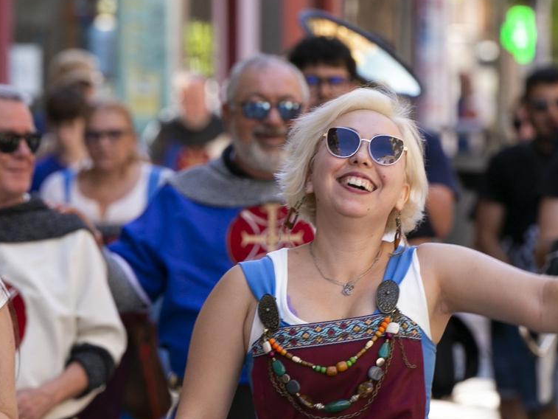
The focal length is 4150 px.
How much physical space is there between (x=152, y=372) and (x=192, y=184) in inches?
170

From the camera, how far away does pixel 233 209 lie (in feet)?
43.6

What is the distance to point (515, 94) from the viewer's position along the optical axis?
4317cm

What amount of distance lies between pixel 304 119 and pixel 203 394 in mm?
747

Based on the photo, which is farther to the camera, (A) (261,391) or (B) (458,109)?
(B) (458,109)

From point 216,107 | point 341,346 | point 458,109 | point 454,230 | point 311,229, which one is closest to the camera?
point 341,346

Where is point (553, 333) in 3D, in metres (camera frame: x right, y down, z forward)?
(0.59, 0.27, 9.01)

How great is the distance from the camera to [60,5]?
44010 mm

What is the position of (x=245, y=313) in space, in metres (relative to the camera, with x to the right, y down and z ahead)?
(-0.07, 0.23, 9.19)

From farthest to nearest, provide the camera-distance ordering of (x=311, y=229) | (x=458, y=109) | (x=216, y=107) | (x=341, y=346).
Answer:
1. (x=458, y=109)
2. (x=216, y=107)
3. (x=311, y=229)
4. (x=341, y=346)

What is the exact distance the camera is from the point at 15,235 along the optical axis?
42.6 feet

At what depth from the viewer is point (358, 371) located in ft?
29.2

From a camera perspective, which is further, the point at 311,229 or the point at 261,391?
the point at 311,229

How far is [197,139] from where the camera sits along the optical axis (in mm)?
26112

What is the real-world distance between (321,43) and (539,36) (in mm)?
32336

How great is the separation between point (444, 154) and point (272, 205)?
258cm

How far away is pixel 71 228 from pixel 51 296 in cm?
30

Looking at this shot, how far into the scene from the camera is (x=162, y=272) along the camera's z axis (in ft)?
43.7

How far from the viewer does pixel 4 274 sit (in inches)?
509

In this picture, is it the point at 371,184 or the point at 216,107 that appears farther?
the point at 216,107

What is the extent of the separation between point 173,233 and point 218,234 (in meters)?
0.16

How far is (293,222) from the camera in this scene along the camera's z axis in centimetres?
997

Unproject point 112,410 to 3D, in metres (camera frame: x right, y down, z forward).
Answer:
(-0.72, 0.87, 17.89)
